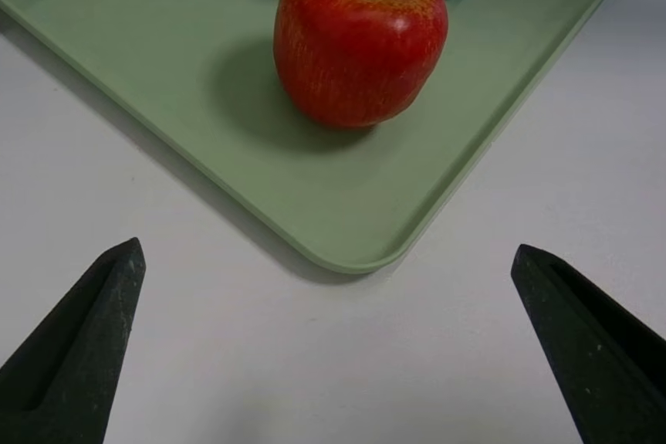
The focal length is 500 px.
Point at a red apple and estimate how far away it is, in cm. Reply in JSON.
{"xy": [359, 39], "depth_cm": 20.2}
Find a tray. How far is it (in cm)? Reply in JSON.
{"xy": [349, 190], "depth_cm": 24.9}
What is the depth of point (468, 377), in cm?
22.6
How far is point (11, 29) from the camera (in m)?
0.251
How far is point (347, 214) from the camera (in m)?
0.243
